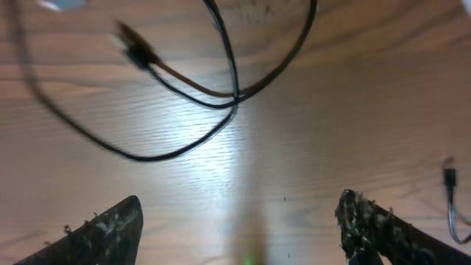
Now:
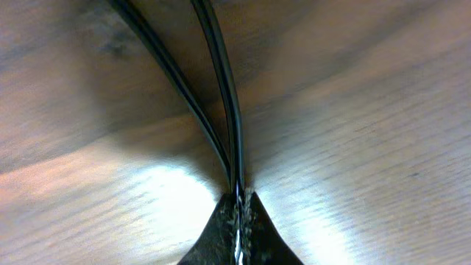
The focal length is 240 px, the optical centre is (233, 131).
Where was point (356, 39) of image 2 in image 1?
[303, 55]
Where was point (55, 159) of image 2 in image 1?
[180, 63]
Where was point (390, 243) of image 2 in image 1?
[300, 158]
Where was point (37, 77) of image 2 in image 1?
[193, 31]
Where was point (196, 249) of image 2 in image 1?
on the gripper
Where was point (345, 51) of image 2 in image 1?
[298, 58]
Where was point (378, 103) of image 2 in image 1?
[306, 82]
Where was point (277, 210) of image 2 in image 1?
[256, 118]
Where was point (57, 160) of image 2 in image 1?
[180, 64]
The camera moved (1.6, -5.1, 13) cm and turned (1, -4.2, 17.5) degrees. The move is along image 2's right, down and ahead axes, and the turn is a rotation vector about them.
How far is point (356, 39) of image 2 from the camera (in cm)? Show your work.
In image 1: (303, 55)
Lens distortion: small
Corrected for the turn = (303, 55) rotated by (-1, 4.2, -17.5) degrees = (296, 38)
Shift in x = 296 - 356 = -60 px
Pixels from centre = 296 - 233 = 63 px
Depth = (focal length * move right - pixels from centre * move ahead) / shift = (240 * 1.6 - 63 * 13) / (-60) = (384 - 819) / (-60) = -435 / (-60) = 7.2 cm
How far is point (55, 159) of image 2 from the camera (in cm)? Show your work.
In image 1: (180, 63)
Lens distortion: small
Corrected for the turn = (180, 63) rotated by (-1, 4.2, -17.5) degrees = (181, 85)
Shift in x = 181 - 55 = 126 px
Pixels from centre = 181 - 233 = -52 px
Depth = (focal length * move right - pixels from centre * move ahead) / shift = (240 * 1.6 - (-52) * 13) / 126 = (384 - (-676)) / 126 = 1060 / 126 = 8.4 cm
